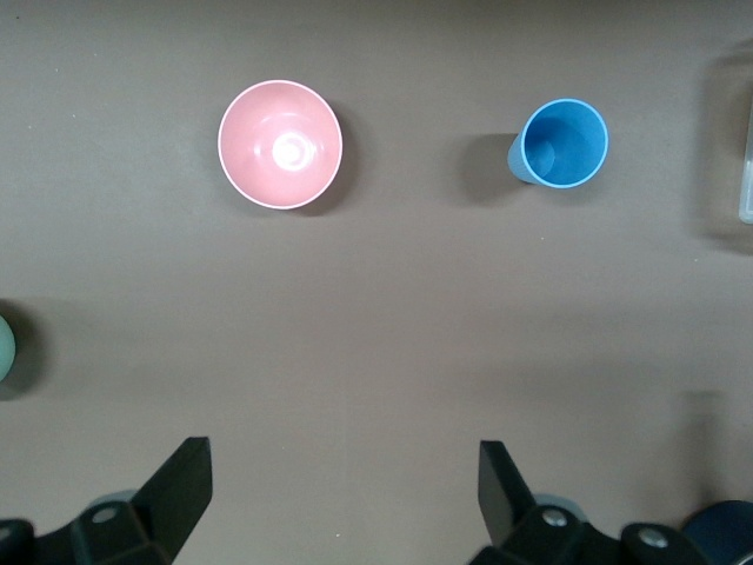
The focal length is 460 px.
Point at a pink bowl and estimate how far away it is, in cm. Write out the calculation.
Position in the image: (280, 135)
Edge pixels: (235, 100), (324, 189)
Apparent span = sqrt((324 - 235)**2 + (189 - 100)**2) = 126 px
Physical span ~ 13.4 cm
Distance from the camera = focal length * physical span / apparent span = 460 * 13.4 / 126 = 48.9 cm
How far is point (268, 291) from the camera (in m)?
0.569
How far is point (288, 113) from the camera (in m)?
0.519
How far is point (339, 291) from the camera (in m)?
0.566
